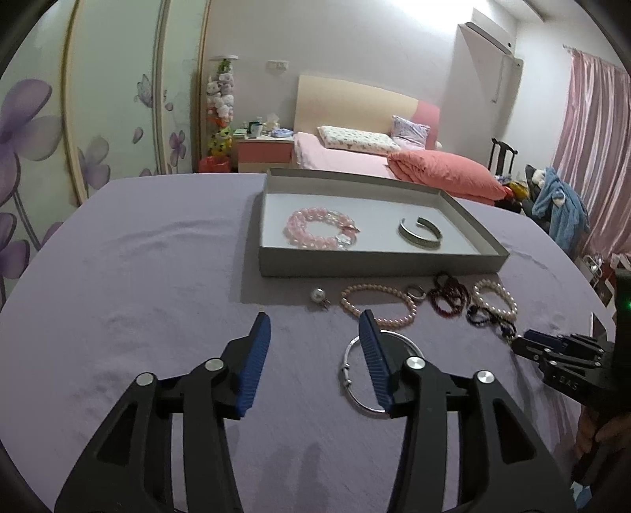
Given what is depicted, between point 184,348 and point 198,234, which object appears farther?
point 198,234

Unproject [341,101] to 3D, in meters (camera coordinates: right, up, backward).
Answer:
(0.238, 1.388, -1.864)

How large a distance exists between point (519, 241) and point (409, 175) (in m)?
1.09

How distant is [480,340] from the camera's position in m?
0.19

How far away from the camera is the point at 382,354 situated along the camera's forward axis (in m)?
0.08

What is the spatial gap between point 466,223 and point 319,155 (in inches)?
54.54

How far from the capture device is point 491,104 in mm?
1949

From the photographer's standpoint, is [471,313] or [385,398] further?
[471,313]

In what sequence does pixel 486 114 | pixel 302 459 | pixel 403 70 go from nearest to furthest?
pixel 302 459 → pixel 403 70 → pixel 486 114

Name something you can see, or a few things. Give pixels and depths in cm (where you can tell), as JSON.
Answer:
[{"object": "shallow grey tray", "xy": [379, 265], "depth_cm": 22.8}, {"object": "bangle", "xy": [346, 375]}, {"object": "open metal cuff", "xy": [419, 234], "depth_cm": 32.2}]

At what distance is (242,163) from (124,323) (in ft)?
6.36

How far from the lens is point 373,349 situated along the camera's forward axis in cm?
9.0

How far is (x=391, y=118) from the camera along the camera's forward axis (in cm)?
199.6

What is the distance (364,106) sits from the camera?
1908 millimetres

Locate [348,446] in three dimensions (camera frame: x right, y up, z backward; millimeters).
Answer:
(20, -117, -115)

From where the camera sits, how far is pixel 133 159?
0.91 metres

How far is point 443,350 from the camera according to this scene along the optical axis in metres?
0.18

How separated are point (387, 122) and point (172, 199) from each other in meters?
2.27
